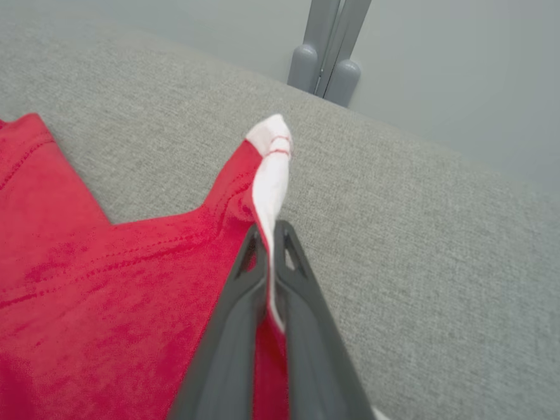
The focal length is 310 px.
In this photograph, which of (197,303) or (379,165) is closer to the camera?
(197,303)

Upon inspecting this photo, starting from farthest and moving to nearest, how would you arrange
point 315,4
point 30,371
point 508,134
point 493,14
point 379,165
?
point 508,134 > point 315,4 > point 493,14 > point 379,165 > point 30,371

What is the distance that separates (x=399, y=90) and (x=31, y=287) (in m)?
0.49

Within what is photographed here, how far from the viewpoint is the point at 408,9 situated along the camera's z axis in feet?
1.25

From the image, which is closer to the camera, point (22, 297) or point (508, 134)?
point (22, 297)

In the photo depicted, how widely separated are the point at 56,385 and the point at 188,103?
15.9cm

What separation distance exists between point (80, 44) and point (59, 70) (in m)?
0.03

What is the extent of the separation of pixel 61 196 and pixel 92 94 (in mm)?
76

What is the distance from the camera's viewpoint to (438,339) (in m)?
0.14

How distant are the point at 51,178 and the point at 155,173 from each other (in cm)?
4.8

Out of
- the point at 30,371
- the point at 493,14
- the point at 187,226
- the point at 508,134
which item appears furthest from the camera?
the point at 508,134

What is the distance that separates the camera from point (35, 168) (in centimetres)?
13.9

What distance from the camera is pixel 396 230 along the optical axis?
17.3 cm

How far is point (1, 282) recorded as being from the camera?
11.6 centimetres

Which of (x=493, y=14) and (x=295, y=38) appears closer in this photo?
(x=493, y=14)

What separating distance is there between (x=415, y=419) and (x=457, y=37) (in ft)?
1.39

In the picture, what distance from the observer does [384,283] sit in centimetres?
15.4

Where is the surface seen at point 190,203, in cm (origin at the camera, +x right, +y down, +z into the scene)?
(-4.4, -0.3, 15.4)

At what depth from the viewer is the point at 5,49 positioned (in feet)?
0.61

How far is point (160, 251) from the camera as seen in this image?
13.6 centimetres

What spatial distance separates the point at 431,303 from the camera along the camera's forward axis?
0.507ft

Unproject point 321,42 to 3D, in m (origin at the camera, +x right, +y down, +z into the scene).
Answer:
(0.060, -0.243, 0.451)

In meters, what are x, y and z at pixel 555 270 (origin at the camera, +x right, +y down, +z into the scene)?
(0.156, 0.034, 0.183)
